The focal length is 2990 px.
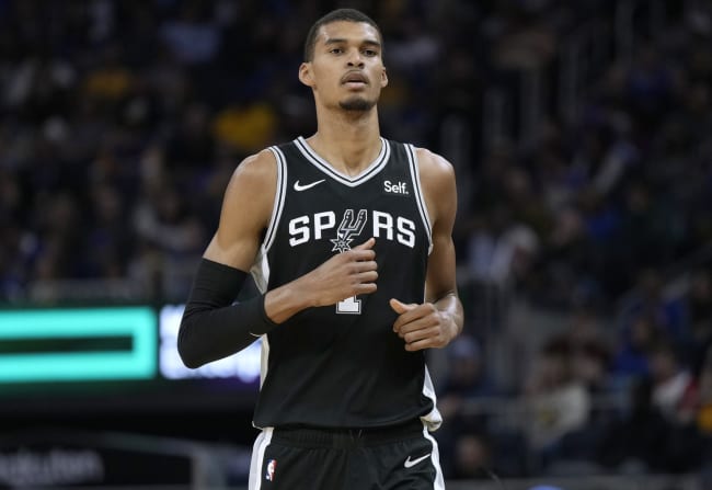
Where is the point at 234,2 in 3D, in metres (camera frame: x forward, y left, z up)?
(38.47, 1.56, 3.12)

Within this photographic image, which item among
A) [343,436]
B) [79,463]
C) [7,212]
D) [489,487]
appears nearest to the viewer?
[343,436]

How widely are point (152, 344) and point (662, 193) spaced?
5644mm

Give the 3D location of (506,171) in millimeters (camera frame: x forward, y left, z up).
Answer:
(30828, -1554, 757)

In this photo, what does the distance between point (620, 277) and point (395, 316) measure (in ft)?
62.4

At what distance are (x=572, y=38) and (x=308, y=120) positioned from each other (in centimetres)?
389

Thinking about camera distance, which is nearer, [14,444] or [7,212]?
[14,444]

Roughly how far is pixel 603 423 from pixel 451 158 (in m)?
10.5

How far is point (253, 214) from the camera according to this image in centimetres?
977

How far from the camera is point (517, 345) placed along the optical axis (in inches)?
1094

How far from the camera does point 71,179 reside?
33.2 meters

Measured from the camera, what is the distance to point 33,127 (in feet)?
119

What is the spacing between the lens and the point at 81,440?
2617 cm

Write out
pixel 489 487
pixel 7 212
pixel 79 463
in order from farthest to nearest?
1. pixel 7 212
2. pixel 79 463
3. pixel 489 487

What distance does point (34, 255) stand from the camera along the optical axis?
31562 millimetres

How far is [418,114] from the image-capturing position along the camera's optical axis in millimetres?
34812

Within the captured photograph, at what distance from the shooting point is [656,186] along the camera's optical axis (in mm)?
29109

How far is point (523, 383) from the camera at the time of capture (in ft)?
89.5

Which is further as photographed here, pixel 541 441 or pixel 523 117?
pixel 523 117

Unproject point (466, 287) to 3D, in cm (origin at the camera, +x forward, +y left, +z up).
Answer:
(2717, -100, -39)

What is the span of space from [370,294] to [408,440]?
49 cm

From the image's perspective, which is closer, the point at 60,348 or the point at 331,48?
the point at 331,48

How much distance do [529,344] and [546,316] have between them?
0.34 metres
